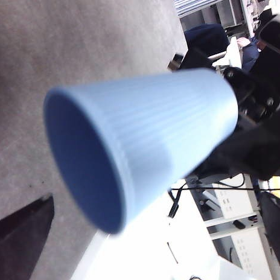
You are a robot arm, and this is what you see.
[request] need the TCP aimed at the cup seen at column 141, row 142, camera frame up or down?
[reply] up
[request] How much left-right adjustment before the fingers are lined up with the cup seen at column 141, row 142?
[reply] 0.3 inches left
